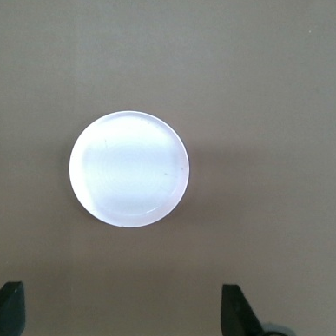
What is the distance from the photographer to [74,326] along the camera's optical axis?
0.59 metres

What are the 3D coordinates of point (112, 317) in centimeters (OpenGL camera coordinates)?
(-10.0, -26.8, -59.4)

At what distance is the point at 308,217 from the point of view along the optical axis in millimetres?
581

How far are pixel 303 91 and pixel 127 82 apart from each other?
27.2 cm

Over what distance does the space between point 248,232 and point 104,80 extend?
13.52 inches

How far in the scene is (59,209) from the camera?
0.54 meters

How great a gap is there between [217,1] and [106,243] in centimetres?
41.6

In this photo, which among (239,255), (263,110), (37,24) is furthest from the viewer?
(239,255)

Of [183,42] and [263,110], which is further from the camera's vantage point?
[263,110]

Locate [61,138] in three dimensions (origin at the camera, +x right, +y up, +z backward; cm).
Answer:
(-16.8, 4.6, -51.8)

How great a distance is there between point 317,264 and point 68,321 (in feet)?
1.49

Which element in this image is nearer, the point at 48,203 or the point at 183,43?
the point at 183,43

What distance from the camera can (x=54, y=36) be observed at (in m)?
0.48

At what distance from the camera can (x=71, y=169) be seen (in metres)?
0.51

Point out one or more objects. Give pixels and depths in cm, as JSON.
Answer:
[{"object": "pink plate", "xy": [128, 169], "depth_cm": 53.5}]

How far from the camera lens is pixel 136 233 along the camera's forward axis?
1.847 ft

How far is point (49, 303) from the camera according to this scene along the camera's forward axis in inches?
22.80

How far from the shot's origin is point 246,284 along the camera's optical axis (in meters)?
0.60
